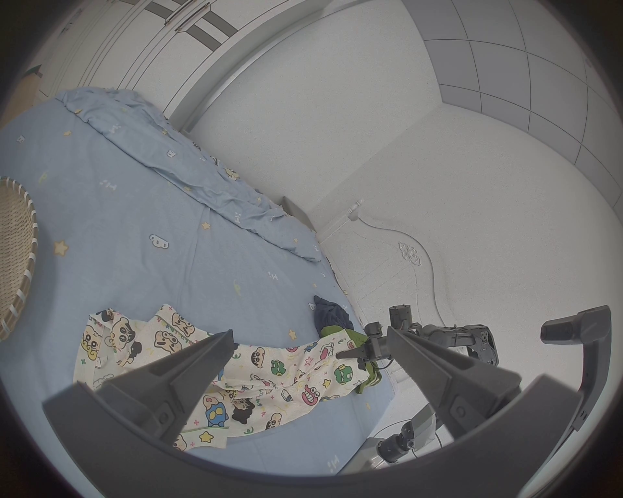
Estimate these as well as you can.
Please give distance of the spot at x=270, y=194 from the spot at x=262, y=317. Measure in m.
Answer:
approx 1.559 metres
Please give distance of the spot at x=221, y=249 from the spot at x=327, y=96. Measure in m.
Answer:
approx 1.659 metres
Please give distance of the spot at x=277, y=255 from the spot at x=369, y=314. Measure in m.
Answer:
approx 0.765 metres
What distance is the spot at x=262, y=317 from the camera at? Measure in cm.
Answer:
About 46.1 centimetres from the camera.
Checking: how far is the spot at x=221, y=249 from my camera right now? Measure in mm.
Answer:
Approximately 510 millimetres.
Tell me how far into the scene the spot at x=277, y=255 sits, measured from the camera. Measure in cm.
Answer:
Approximately 79.1 centimetres.
